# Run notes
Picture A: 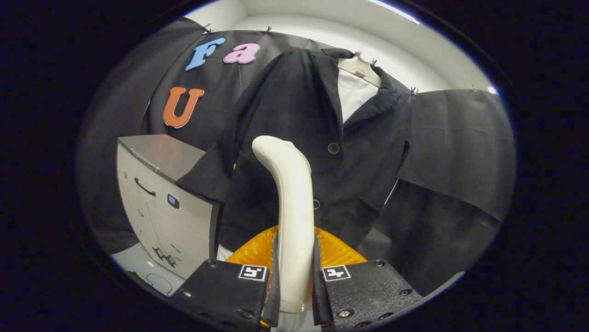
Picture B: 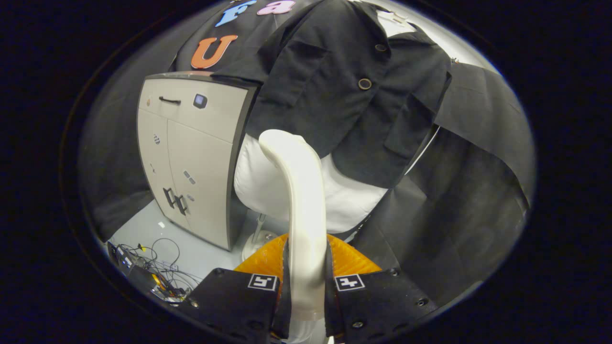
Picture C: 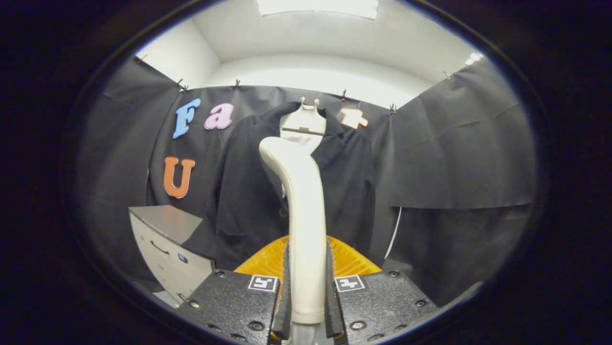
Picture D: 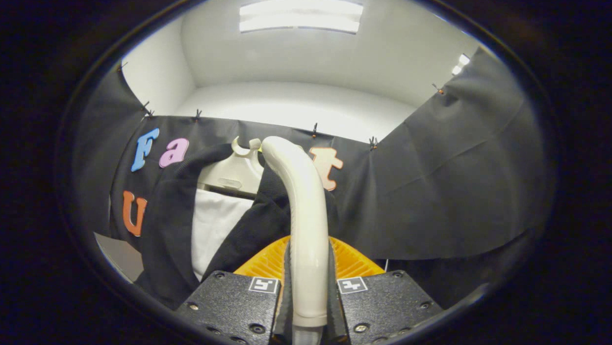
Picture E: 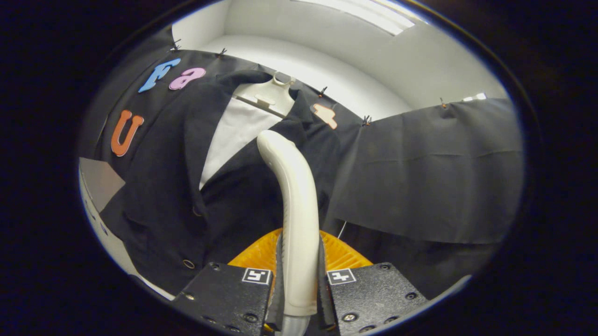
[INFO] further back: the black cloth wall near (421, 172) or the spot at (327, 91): the spot at (327, 91)
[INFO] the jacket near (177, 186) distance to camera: 15.3 centimeters
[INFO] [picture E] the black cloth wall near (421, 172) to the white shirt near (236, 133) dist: 62.6 centimeters
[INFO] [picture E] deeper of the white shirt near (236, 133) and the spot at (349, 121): the spot at (349, 121)
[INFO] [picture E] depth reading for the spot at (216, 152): 20.0 centimeters
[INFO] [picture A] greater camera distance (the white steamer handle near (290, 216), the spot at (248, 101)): the spot at (248, 101)
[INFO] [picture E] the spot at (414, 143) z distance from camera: 53.1 centimeters
